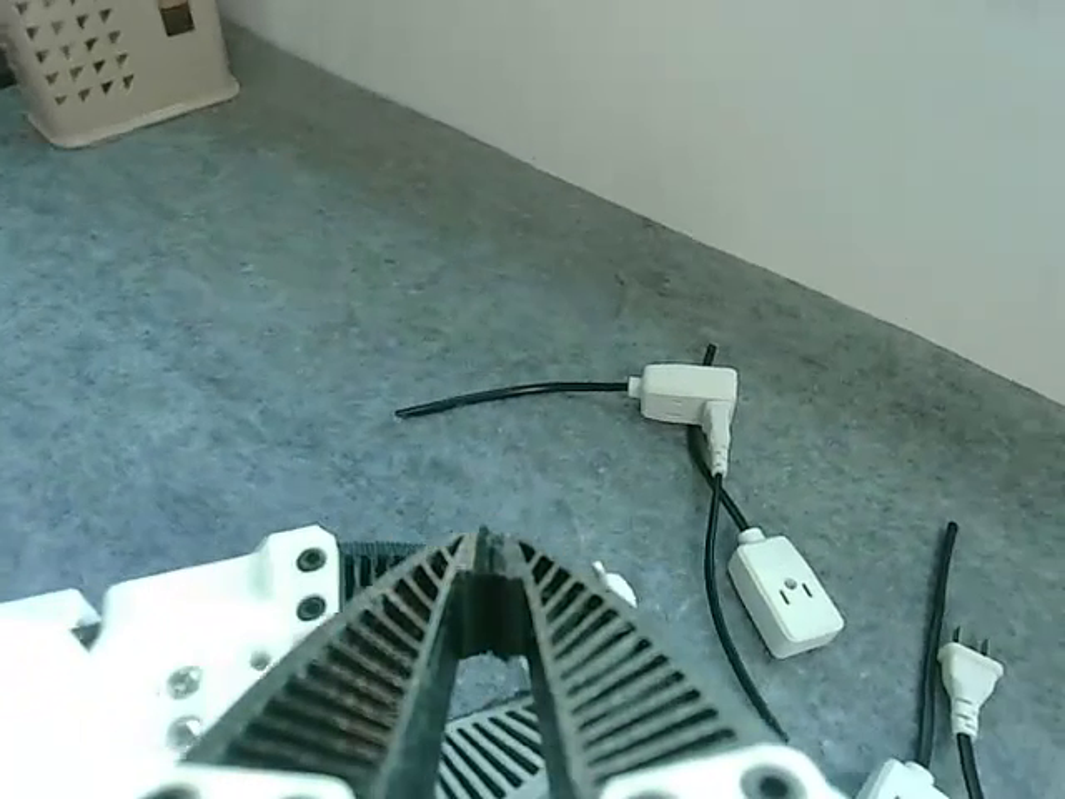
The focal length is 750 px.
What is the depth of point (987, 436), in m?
0.416
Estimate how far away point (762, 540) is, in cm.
33.8
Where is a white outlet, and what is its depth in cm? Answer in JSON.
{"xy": [686, 392], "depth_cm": 38.8}
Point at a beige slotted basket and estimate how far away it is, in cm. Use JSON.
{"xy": [117, 57], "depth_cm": 52.7}
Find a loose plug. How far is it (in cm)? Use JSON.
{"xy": [969, 674], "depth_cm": 31.5}
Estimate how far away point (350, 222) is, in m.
0.508
